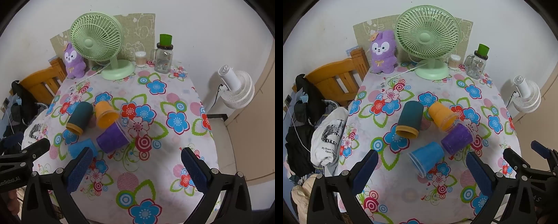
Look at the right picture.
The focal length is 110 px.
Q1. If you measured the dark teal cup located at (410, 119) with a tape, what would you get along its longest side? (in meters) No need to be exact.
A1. 0.12

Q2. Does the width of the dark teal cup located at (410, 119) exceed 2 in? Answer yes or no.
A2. yes

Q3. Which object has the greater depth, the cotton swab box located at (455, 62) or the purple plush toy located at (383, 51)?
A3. cotton swab box

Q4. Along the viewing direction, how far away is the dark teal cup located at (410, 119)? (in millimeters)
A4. 292

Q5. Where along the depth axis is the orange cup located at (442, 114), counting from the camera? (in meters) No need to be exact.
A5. 0.29

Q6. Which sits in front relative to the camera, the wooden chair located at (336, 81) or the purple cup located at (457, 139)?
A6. purple cup

